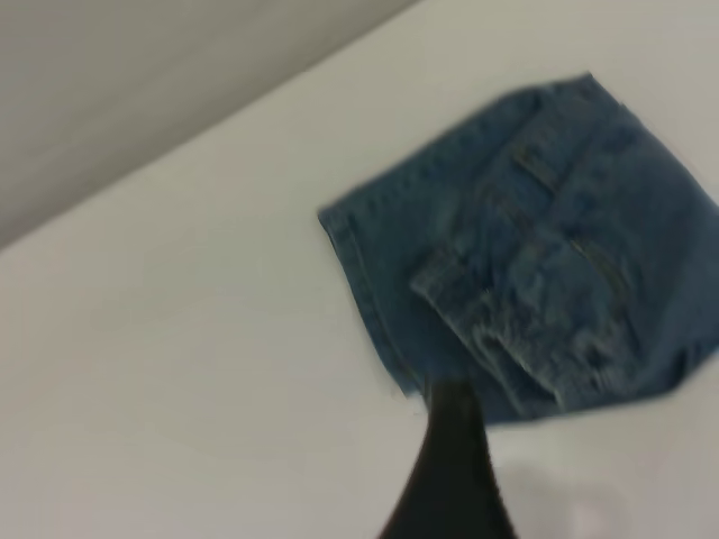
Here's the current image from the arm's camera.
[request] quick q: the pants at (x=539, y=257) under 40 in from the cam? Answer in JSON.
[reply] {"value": true}
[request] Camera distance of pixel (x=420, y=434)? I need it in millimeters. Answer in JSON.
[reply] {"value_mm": 558}
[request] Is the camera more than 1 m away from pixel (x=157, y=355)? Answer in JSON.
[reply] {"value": false}
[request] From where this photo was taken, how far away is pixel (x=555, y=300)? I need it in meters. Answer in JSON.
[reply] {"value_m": 0.521}
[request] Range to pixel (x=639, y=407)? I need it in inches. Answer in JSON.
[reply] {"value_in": 21.4}
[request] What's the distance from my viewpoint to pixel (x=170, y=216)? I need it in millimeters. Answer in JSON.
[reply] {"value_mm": 641}
